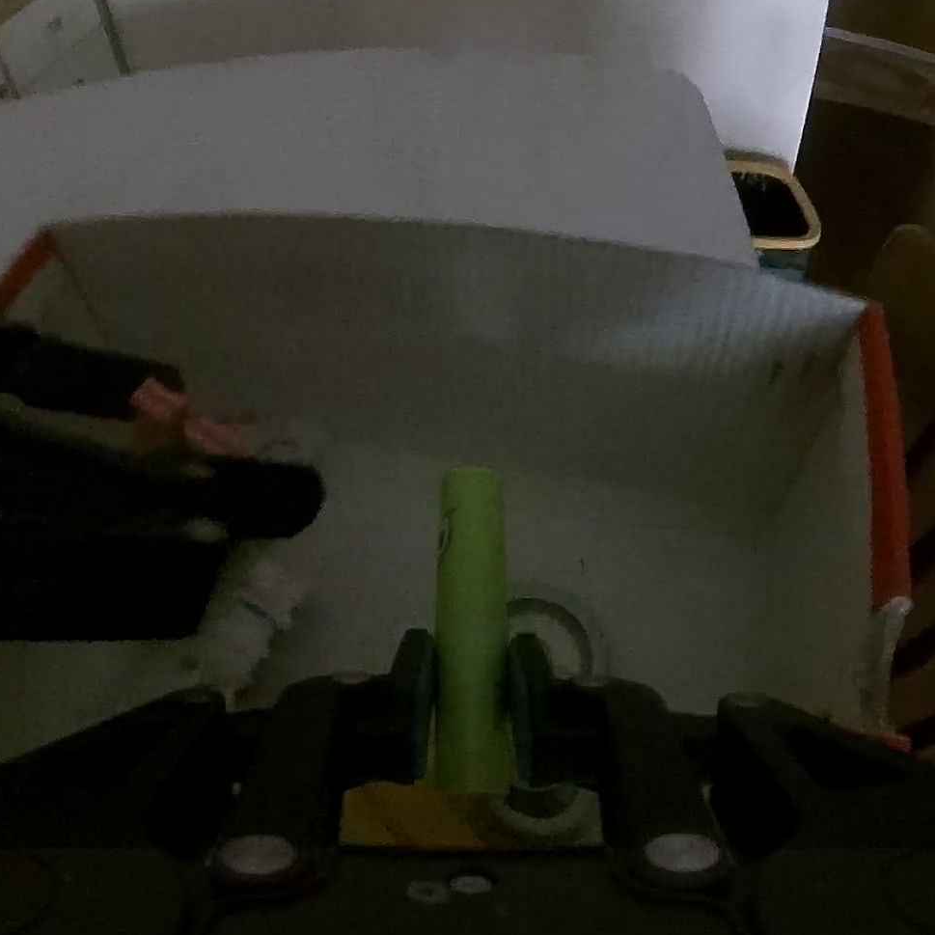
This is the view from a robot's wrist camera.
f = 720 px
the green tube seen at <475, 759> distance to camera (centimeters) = 13.0
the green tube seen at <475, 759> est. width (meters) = 0.015
